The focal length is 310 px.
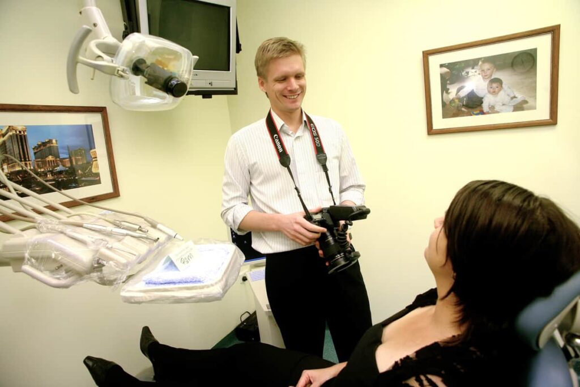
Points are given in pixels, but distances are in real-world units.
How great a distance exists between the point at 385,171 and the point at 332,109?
539mm

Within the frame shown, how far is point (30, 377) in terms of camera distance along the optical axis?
1.41 meters

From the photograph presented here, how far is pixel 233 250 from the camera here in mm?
1037

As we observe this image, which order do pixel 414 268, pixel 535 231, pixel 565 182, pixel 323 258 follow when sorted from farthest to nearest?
1. pixel 414 268
2. pixel 565 182
3. pixel 323 258
4. pixel 535 231

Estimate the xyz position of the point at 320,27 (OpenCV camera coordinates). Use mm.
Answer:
(197, -1058, 2002)

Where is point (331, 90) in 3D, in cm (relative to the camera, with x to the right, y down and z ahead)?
(27, -68, 206)

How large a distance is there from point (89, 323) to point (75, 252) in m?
1.12

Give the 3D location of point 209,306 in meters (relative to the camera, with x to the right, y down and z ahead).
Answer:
(-0.58, 0.81, 2.26)

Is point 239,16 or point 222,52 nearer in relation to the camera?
point 222,52

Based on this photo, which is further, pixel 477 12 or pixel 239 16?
pixel 239 16

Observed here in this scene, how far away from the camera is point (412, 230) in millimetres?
1978

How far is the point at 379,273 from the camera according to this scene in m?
2.14

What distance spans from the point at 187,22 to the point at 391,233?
67.6 inches

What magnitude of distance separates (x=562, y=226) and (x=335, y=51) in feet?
5.58

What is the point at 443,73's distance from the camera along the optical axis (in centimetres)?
171

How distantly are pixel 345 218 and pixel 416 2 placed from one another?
1382 mm

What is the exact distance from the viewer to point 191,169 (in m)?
2.20

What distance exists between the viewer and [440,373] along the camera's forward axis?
2.17ft

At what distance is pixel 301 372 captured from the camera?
1.07 m

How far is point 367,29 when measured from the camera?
1.87 meters

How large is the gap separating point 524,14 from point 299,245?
5.04 ft

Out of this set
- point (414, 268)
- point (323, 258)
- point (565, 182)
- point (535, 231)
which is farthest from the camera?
point (414, 268)
